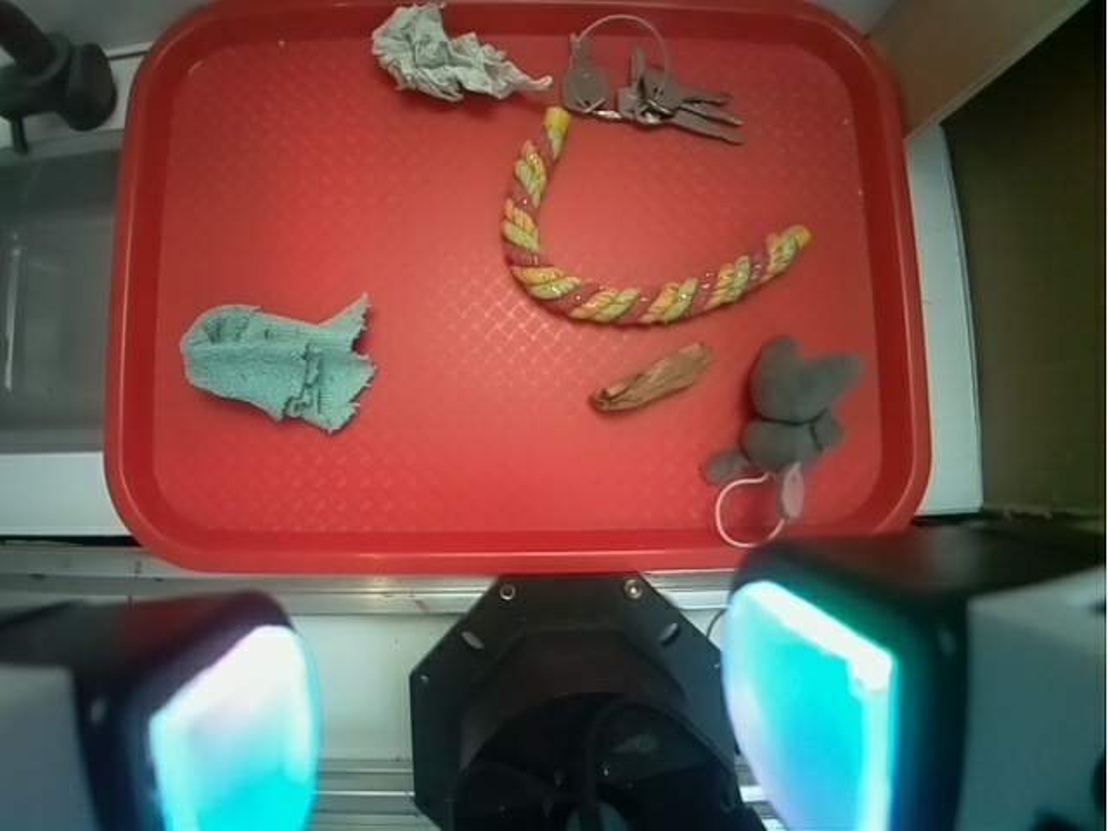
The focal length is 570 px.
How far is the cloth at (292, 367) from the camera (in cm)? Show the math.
Real size ≈ 8.5 cm
Edges: (185, 374), (370, 363)
Apparent size = √((370 - 185)² + (374 - 363)²) = 185 px
Distance = focal length · real size / apparent size = 570 · 8.5 / 185 = 26.2 cm
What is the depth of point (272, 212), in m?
0.289
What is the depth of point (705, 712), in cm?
26.2
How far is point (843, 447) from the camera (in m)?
0.289
